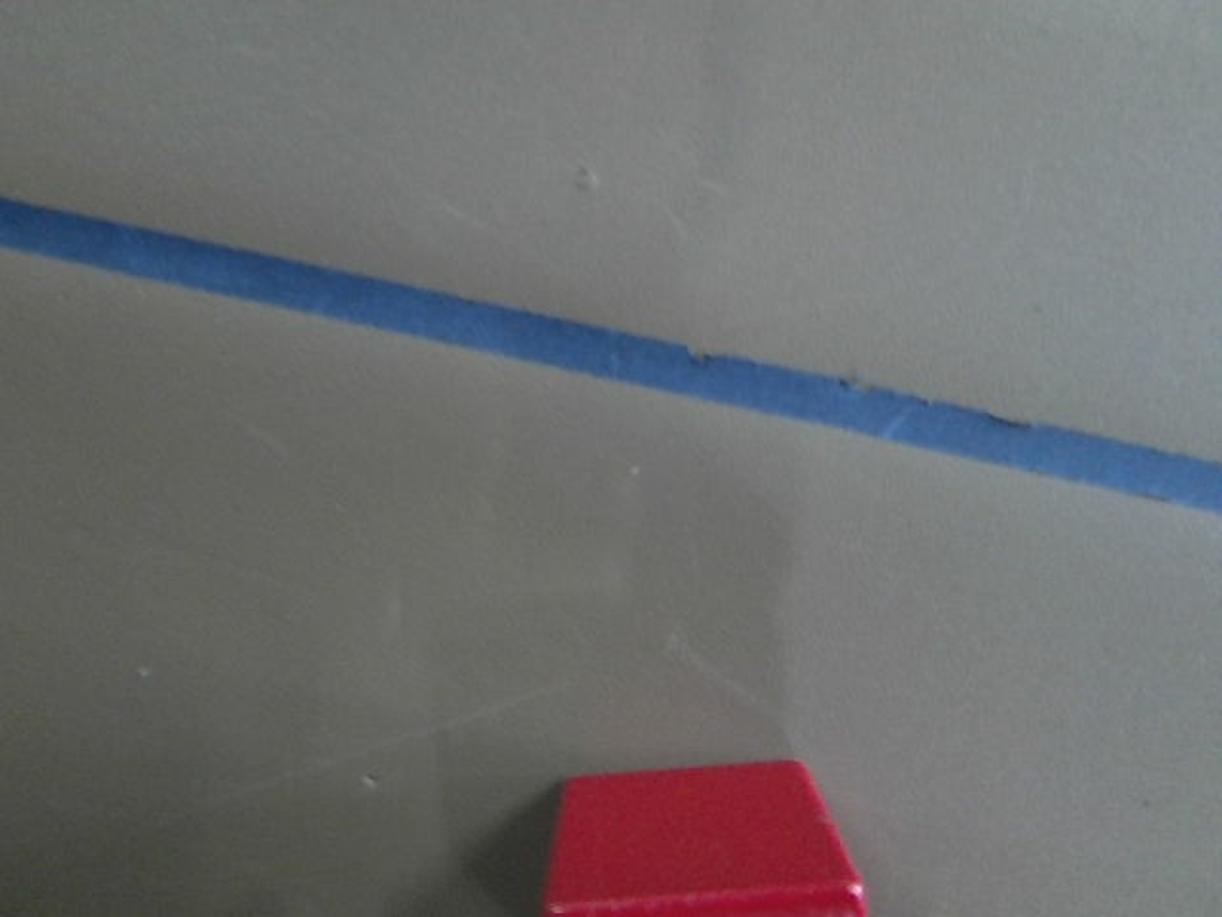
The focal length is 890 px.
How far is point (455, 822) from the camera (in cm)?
18.4
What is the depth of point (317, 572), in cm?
18.1
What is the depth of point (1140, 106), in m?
0.172
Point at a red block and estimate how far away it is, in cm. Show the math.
Position in the image: (732, 839)
Opposite edges: (556, 838), (839, 838)
Apparent size = 839 − 556 = 283 px
Physical size ≈ 4.9 cm
Distance = focal length × physical size / apparent size = 890 × 4.9 / 283 = 15.4 cm
